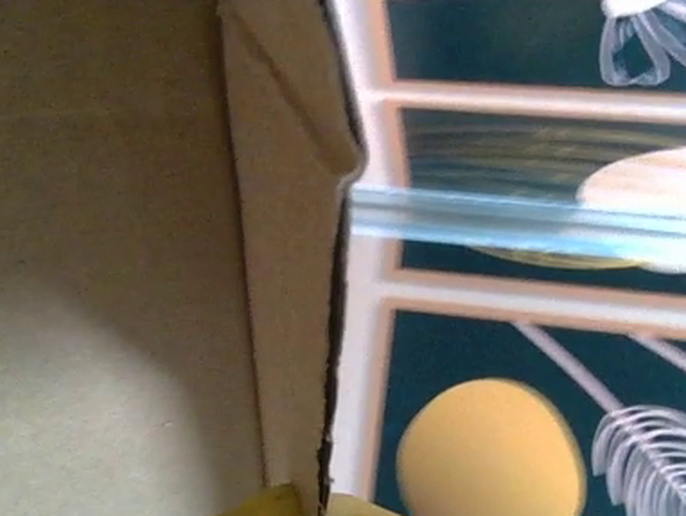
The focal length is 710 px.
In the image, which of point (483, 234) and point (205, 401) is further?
point (483, 234)

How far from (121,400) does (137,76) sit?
0.058 meters

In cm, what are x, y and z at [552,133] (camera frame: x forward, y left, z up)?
(56.7, -16.2, 9.6)

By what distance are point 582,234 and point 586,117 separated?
24.1cm

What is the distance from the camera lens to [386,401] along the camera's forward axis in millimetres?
748

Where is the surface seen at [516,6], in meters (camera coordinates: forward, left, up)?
(0.400, -0.095, 0.138)

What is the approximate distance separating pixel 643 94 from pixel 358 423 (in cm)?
42.5

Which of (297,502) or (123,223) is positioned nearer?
(297,502)

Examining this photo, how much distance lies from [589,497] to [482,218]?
0.297 meters

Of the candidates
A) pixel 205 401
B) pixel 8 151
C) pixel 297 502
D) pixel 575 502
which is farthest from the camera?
pixel 575 502

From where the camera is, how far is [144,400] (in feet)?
0.416

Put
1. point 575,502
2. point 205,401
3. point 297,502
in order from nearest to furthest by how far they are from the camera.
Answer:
point 297,502 < point 205,401 < point 575,502

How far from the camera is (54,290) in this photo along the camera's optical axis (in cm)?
11.5

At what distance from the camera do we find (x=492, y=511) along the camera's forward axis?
2.351 ft

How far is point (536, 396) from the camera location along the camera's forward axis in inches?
28.98

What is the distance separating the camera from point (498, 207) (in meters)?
0.748

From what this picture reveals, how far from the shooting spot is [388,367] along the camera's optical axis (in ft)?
2.482

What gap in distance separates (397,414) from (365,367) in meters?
0.059

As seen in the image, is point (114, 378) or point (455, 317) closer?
point (114, 378)

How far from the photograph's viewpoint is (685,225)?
72.4 centimetres

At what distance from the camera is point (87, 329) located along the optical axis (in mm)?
119

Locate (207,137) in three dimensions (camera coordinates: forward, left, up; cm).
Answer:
(10.9, 2.1, 1.8)
